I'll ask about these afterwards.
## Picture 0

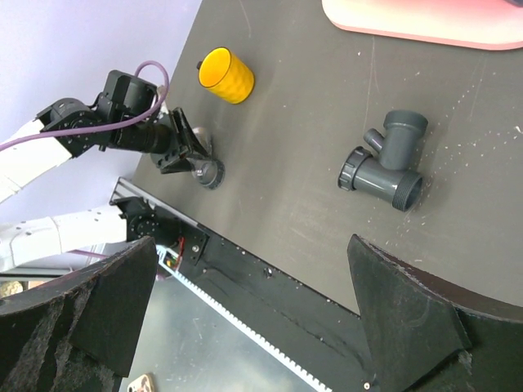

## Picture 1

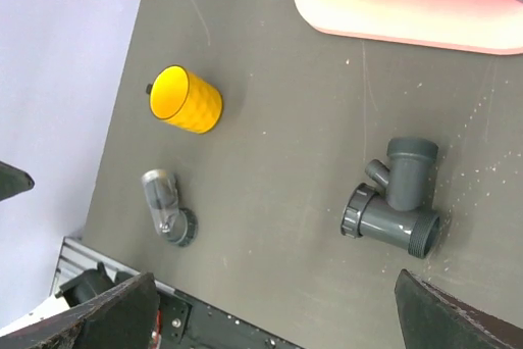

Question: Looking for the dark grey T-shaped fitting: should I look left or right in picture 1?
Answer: right

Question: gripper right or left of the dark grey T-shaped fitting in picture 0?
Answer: left

